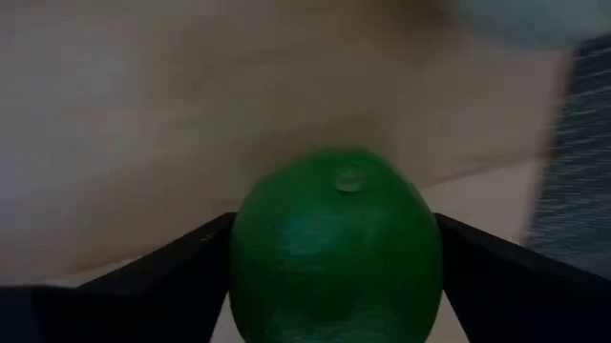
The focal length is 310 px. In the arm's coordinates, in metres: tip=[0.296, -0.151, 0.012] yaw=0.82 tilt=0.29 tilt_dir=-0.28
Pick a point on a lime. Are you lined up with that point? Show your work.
Lime: at (336, 251)
Spot straight below the gripper: (336, 228)
Gap right in the image ≈ -0.006 m
Gap up in the image ≈ 0.020 m, ignoring height (the point only appears below the landing spot because of the viewpoint)
Image right, in the arm's axes = (cos(yaw), sin(yaw)) = (cos(0.82), sin(0.82)) = (0.682, 0.731)
Image up, in the arm's axes = (-sin(yaw), cos(yaw)) = (-0.731, 0.682)
Move = gap right · image right + gap up · image up = -0.006 · (0.682, 0.731) + 0.020 · (-0.731, 0.682) = (-0.019, 0.009) m
Goal = tip + move = (0.296, -0.151) + (-0.019, 0.009) = (0.277, -0.142) m
Length of the move = √((-0.019)² + 0.009²) = 0.021 m
Lined up (within 0.02 m)? 0.021 ≥ 0.02, so no
